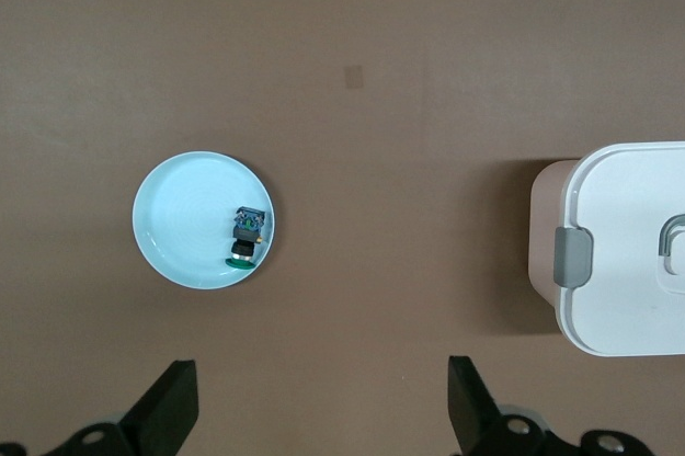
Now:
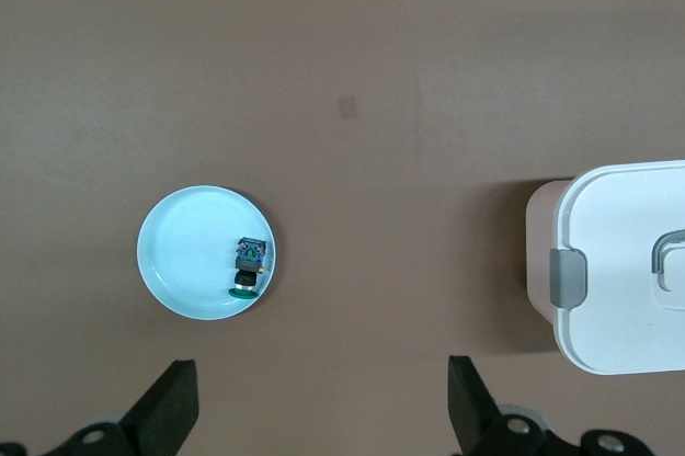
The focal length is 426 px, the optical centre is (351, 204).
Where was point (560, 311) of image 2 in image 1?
[563, 291]
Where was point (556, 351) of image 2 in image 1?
[555, 332]
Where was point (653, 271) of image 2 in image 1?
[660, 253]
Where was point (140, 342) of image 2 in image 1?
[134, 309]
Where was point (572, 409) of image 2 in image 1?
[567, 391]
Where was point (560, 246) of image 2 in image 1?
[567, 224]
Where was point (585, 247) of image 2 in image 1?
[593, 226]
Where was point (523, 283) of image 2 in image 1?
[524, 264]
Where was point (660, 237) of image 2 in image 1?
[669, 219]
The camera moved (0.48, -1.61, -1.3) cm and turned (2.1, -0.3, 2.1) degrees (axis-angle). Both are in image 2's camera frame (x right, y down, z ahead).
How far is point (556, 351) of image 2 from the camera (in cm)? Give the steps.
Match in image 1: (555, 332)
Lens distortion: small
Corrected for the turn = (555, 332) rotated by (-2.1, 0.3, -2.1) degrees = (565, 342)
Disparity in x = 565 - 556 = 9 px, too small to triangulate
Depth by eye: about 62.8 cm
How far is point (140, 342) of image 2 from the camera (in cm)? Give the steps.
Match in image 1: (134, 309)
Lens distortion: small
Corrected for the turn = (134, 309) rotated by (-2.1, 0.3, -2.1) degrees = (139, 333)
Disparity in y = 333 - 342 = -9 px, too small to triangulate
Depth by eye: about 59.8 cm
